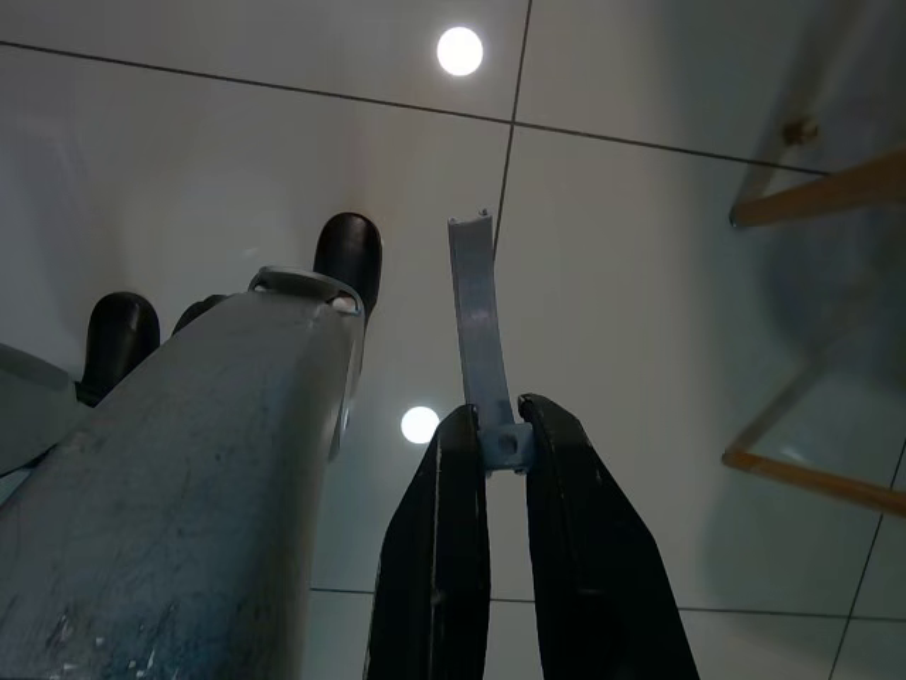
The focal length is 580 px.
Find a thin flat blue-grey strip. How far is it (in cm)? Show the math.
Location: (477, 310)
Endpoints: (462, 221), (508, 468)
Apparent span = √((508 − 462)² + (468 − 221)²) = 251 px
Actual span ≈ 4.9 cm
Distance from the camera = focal length × actual span / apparent span = 580 × 4.9 / 251 = 11.3 cm
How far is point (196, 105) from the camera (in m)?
0.572
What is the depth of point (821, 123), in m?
0.619
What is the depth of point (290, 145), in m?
0.585
